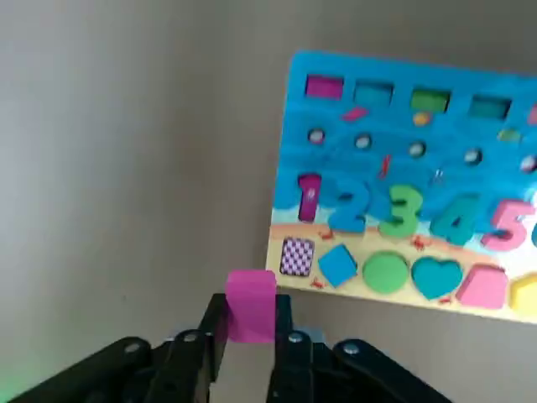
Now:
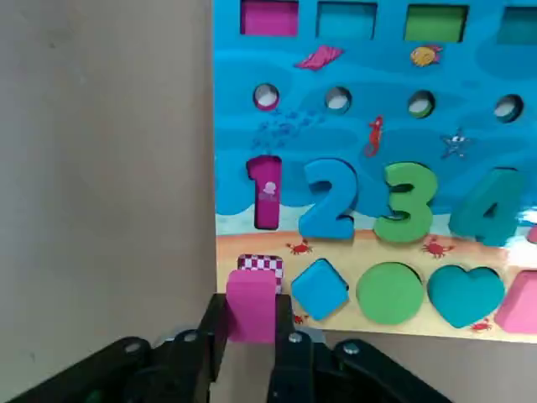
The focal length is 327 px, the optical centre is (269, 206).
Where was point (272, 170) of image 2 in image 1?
[314, 183]
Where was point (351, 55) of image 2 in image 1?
[374, 114]
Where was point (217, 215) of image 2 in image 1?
[274, 209]
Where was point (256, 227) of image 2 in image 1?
[299, 219]
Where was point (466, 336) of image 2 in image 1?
[434, 306]
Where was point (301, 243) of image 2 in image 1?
[328, 232]
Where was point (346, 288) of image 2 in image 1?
[356, 266]
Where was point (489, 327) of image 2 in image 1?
[451, 301]
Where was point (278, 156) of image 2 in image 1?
[320, 174]
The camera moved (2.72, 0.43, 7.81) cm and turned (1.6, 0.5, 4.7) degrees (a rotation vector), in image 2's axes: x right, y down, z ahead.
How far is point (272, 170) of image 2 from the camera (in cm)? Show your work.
In image 1: (314, 183)
Lens distortion: small
With the camera's turn undone = (314, 183) rotated by (-1.6, -0.5, -4.7) degrees = (309, 189)
Parallax in x = 309 − 272 = 37 px
Pixels from centre = 309 − 269 = 40 px
Depth = (focal length × move right − pixels from centre × move ahead) / parallax = (327 × 2.72 − 40 × 7.81) / 37 = (889.44 − 312.4) / 37 = 577.04 / 37 = 15.6 cm
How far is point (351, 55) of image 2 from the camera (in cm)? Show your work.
In image 1: (374, 114)
Lens distortion: small
With the camera's turn undone = (374, 114) rotated by (-1.6, -0.5, -4.7) degrees = (363, 116)
Parallax in y = 116 − 55 = 61 px
Pixels from centre = 116 − 206 = -90 px
Depth = (focal length × move down − pixels from centre × move ahead) / parallax = (327 × 0.43 − (-90) × 7.81) / 61 = (140.61 − (-702.9)) / 61 = 843.51 / 61 = 13.8 cm
